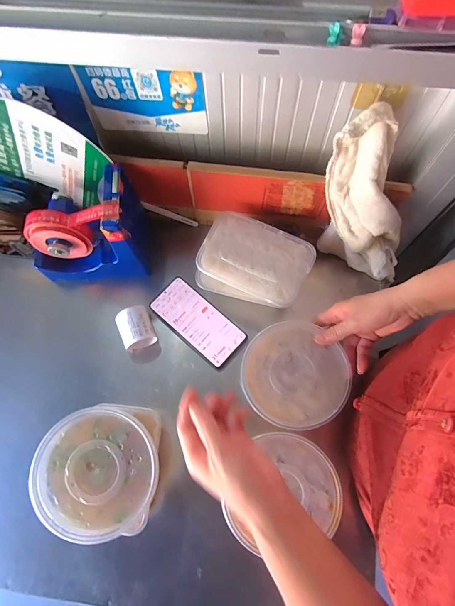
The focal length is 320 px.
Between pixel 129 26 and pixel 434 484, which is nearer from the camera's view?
pixel 434 484

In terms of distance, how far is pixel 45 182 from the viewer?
52.9 centimetres

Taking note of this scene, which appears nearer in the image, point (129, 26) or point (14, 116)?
point (129, 26)

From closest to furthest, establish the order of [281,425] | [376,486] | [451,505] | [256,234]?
[451,505], [376,486], [281,425], [256,234]

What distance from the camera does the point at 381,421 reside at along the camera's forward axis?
0.311 meters

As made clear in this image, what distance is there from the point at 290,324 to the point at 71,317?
0.368 metres

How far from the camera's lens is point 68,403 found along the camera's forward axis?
485 mm

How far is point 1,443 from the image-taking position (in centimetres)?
47.4

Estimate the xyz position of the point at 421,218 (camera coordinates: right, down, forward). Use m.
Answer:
(0.291, -0.122, 0.501)

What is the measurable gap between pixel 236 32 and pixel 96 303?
1.352ft

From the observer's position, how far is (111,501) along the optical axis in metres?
0.348

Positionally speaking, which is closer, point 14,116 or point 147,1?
point 147,1

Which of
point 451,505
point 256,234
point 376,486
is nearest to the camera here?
point 451,505

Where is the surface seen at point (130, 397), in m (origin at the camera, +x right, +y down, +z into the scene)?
(-0.151, 0.150, 0.484)

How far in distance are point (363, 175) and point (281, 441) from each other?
0.356 metres

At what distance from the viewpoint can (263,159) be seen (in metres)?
0.493

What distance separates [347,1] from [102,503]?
0.572 m

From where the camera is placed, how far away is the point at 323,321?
45.6 centimetres

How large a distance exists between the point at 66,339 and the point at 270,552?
446 millimetres

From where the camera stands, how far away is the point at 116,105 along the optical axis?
442 millimetres

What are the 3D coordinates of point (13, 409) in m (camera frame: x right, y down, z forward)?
(-0.343, 0.173, 0.496)

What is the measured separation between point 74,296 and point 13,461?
10.93 inches

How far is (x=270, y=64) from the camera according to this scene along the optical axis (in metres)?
0.342
